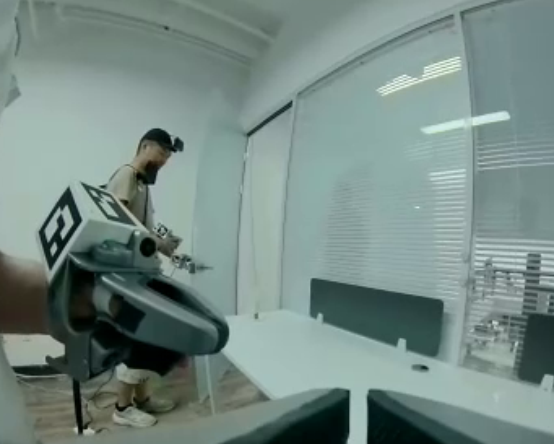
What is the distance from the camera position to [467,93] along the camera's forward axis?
769 millimetres

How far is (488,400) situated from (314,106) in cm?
183.7

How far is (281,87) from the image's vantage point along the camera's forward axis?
6.895 ft

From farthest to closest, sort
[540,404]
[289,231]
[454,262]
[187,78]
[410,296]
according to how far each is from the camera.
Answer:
[187,78]
[289,231]
[410,296]
[454,262]
[540,404]

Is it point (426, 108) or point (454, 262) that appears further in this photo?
point (426, 108)

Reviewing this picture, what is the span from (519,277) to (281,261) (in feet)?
4.656

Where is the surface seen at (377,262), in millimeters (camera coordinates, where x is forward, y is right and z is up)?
(1042, 454, -179)

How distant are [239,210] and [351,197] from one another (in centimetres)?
152.1

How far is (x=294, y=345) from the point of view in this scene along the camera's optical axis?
0.992 metres

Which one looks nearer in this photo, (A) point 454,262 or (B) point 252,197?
(A) point 454,262

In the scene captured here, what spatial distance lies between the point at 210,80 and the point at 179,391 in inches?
121.37

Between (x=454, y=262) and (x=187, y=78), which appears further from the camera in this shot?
(x=187, y=78)

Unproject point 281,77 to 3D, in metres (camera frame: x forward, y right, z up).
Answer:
(2.145, -0.013, 1.283)

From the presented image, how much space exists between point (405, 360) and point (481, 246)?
52.8cm

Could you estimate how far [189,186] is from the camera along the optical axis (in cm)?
261.5

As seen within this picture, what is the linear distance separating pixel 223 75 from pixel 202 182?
128.3cm

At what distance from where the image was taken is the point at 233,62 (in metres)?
2.828

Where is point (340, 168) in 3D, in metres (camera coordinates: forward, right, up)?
(1.348, 0.339, 0.306)

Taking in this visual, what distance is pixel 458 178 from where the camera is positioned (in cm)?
76.5

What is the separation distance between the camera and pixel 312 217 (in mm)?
1498

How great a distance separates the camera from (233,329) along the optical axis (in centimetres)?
123.5

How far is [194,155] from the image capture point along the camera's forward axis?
264.5 centimetres

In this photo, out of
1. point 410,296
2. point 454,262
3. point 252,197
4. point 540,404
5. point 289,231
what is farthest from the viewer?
point 252,197
